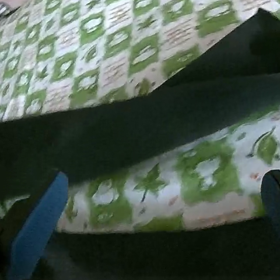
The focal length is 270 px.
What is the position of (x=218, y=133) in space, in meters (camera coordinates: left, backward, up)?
(-0.053, -0.180, 0.004)

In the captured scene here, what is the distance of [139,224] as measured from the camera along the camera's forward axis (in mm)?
182

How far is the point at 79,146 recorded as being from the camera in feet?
0.667

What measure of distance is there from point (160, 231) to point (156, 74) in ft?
0.465

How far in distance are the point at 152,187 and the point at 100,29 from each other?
0.770 feet

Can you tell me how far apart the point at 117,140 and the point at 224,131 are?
7.4 centimetres

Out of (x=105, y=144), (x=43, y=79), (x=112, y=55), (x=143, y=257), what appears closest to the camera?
(x=143, y=257)

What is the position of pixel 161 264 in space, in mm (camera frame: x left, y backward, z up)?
(-11, -147, -74)

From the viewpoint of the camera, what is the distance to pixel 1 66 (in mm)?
411

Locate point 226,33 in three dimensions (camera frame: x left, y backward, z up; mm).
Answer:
(-75, -213, 92)

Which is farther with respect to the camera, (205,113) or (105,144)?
(105,144)

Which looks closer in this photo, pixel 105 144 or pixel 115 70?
pixel 105 144

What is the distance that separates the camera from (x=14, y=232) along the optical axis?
7.3 centimetres

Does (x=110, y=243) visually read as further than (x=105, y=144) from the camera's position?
No

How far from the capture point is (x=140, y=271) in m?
0.152

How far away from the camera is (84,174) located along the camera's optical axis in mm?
211

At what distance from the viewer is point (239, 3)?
0.219 m

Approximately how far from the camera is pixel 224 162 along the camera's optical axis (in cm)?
16.6

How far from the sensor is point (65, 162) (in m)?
0.211

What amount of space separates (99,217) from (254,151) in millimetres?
122

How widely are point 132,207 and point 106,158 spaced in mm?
41

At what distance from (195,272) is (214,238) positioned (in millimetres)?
22

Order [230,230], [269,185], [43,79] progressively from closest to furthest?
[269,185] < [230,230] < [43,79]
